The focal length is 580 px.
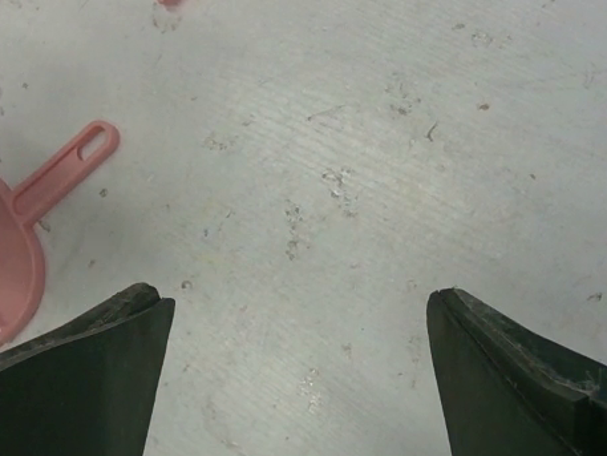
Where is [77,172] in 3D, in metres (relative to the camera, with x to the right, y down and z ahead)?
(-0.137, -0.034, 0.350)

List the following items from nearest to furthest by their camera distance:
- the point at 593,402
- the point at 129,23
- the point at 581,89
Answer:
the point at 593,402 → the point at 581,89 → the point at 129,23

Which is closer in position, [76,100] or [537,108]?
[537,108]

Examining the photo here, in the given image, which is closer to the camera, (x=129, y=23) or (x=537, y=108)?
(x=537, y=108)

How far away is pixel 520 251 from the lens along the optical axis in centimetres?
27.8

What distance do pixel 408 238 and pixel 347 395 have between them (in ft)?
0.280

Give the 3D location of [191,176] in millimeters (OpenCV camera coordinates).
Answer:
(-63, -29, 329)

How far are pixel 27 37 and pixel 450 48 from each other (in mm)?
267

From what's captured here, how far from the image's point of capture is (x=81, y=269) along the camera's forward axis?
0.342 m

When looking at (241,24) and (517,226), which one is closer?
(517,226)

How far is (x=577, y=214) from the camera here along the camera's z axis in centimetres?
27.4

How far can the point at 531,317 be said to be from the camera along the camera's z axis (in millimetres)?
274

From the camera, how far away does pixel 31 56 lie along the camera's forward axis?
0.369 metres

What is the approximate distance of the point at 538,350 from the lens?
9.9cm

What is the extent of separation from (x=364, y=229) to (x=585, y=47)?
0.141 meters

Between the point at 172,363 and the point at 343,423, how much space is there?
0.100 meters

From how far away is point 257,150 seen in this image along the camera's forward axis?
1.053 feet

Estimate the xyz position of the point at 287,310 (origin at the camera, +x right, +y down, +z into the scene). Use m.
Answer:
(-0.008, 0.044, 0.306)

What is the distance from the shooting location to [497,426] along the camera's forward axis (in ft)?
0.330

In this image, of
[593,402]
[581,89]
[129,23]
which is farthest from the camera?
[129,23]

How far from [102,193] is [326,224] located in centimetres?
13.8

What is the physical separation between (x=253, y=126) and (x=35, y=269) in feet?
0.518

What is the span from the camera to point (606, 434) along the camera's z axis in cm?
6.5
